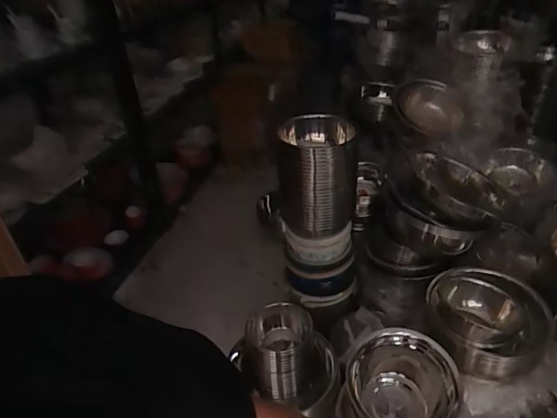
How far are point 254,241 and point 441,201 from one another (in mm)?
1150

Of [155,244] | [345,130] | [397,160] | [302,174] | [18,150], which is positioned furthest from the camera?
[155,244]

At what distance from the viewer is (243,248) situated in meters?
2.322

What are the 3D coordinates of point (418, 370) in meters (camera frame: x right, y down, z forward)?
(0.374, 0.431, 1.121)

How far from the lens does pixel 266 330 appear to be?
52.78 inches

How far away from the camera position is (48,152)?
5.562 feet

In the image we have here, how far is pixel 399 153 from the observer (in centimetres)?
196.8

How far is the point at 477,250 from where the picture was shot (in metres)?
1.585

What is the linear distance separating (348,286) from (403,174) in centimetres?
68.3

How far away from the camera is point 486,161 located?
6.670 feet

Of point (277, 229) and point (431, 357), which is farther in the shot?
point (277, 229)

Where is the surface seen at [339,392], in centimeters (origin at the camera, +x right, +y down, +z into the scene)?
(17.4, 52.3, 122.2)

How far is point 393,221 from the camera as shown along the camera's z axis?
60.51 inches

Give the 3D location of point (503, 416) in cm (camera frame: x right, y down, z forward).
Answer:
(66.5, 61.5, 122.4)

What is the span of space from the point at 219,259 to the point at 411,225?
117.3 cm

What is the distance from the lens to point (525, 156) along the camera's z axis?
2.056 metres

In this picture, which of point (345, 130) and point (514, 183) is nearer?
point (345, 130)

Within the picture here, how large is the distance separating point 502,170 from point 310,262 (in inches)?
48.06

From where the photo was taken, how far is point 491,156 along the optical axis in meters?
2.034

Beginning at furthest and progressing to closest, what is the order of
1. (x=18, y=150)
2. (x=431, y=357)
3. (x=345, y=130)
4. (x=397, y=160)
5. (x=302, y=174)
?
1. (x=397, y=160)
2. (x=18, y=150)
3. (x=345, y=130)
4. (x=302, y=174)
5. (x=431, y=357)

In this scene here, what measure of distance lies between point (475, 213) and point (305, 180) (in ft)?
1.814

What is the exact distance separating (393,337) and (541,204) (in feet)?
3.967

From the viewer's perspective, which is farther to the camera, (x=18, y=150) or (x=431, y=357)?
(x=18, y=150)
